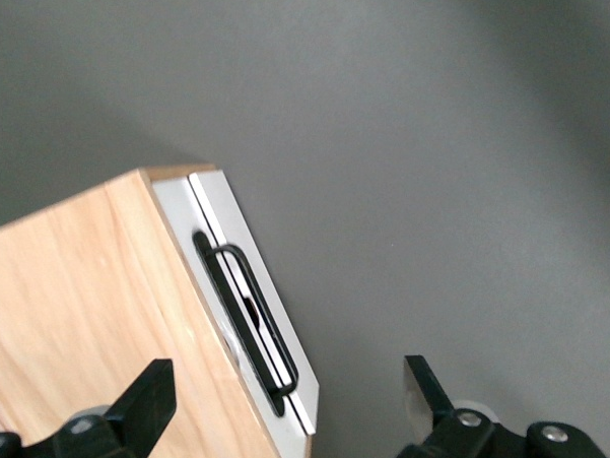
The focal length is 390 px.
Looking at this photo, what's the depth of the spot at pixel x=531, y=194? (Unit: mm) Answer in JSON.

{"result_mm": 499}

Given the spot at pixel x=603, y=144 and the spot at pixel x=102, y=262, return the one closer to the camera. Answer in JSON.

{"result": "spot at pixel x=102, y=262"}

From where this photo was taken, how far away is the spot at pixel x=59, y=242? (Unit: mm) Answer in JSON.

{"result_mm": 329}

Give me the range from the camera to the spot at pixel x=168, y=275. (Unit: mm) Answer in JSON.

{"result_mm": 328}

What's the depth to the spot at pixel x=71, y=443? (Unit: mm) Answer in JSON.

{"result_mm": 100}

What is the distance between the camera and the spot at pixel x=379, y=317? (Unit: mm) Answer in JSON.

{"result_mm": 542}

